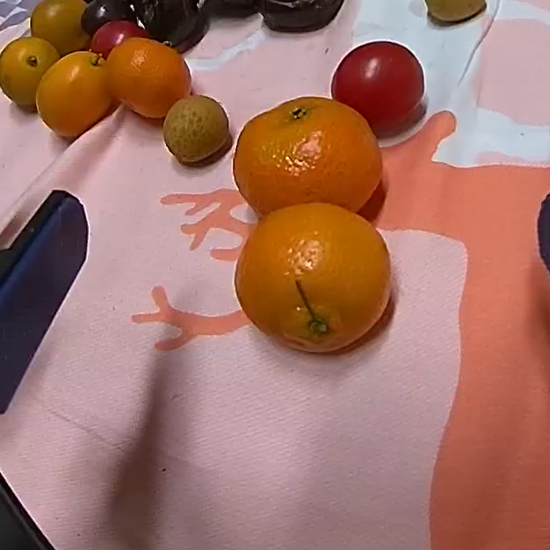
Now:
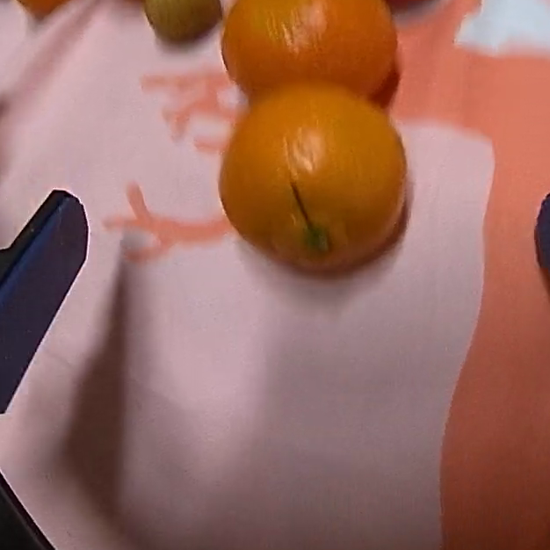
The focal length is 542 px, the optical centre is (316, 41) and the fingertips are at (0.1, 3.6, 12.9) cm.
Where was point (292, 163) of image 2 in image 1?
[296, 263]
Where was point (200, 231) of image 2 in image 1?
[218, 324]
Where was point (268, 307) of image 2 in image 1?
[277, 384]
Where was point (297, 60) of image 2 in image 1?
[298, 181]
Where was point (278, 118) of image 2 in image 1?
[282, 226]
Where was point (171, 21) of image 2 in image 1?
[187, 148]
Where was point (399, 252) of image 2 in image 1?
[387, 336]
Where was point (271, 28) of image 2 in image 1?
[274, 155]
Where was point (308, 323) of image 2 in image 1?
[311, 396]
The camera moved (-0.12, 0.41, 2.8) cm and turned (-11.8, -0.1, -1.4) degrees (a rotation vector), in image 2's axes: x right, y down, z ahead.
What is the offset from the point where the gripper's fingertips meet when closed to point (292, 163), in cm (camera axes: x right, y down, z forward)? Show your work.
In image 1: (296, 263)
Lens distortion: too large to triangulate
Depth by eye ≈ 10.6 cm
Right of the camera = (x - centre x) · depth / focal length = (292 - 316) · 10.6 / 542 = -0.5 cm
Down from the camera = (y - centre y) · depth / focal length = (163 - 41) · 10.6 / 542 = 2.4 cm
From the fingertips = (right, down, depth) - fingertips = (-0.5, 2.4, 10.6) - (0.1, 3.6, 12.9) = (-0.6, -1.2, -2.3) cm
Is that point where the fingertips would close? maybe
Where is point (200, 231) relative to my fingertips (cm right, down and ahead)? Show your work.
In image 1: (218, 324)
Lens distortion: too large to triangulate
Depth by eye ≈ 13.7 cm
Right of the camera ≈ -3.1 cm
Down from the camera ≈ 5.1 cm
From the fingertips = (right, down, depth) - fingertips = (-3.1, 5.1, 13.7) - (0.1, 3.6, 12.9) = (-3.2, 1.5, 0.8) cm
Is that point where the fingertips would close? maybe
